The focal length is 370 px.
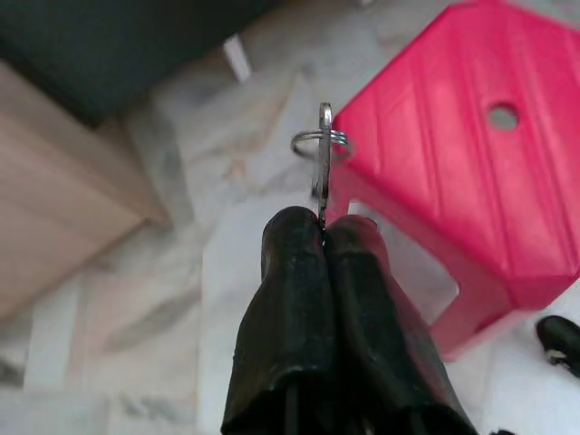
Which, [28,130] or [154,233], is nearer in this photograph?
[28,130]

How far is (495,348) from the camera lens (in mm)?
632

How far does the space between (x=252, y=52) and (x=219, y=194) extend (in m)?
0.42

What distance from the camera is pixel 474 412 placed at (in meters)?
0.61

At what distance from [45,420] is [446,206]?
901mm

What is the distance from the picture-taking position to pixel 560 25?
1.181 ft

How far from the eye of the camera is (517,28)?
0.37 metres

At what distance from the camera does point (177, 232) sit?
848mm

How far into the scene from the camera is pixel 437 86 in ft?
1.18

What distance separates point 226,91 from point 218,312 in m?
0.56

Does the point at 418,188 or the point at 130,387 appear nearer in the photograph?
the point at 418,188

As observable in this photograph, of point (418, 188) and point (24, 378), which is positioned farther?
point (24, 378)

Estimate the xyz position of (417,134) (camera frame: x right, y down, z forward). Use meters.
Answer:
(0.115, -0.078, 0.346)

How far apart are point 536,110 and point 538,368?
1.582 feet

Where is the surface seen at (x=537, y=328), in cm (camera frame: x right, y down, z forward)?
(41.5, 19.0, 62.7)

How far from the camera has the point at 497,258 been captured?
0.29 m

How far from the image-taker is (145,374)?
0.75 meters
